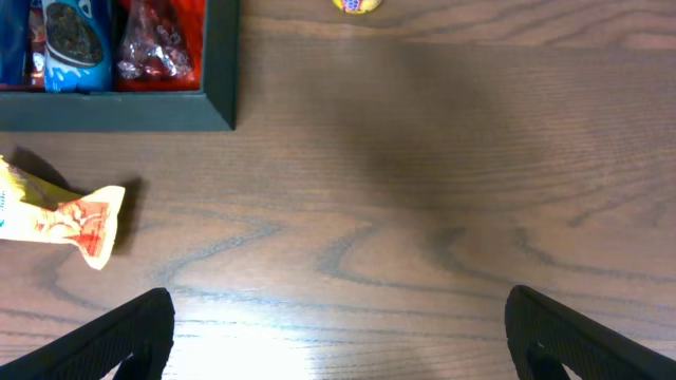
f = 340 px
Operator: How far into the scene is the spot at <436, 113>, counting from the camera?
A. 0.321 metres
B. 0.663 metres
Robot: A.
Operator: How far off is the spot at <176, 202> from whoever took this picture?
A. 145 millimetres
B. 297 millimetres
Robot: B.
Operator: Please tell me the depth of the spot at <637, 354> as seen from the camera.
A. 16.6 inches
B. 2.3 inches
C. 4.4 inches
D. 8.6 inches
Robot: B.
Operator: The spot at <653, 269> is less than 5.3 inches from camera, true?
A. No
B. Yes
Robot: A.
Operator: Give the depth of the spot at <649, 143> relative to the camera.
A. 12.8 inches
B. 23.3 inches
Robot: A.
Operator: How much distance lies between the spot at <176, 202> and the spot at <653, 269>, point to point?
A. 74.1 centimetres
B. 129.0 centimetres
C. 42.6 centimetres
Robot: C.
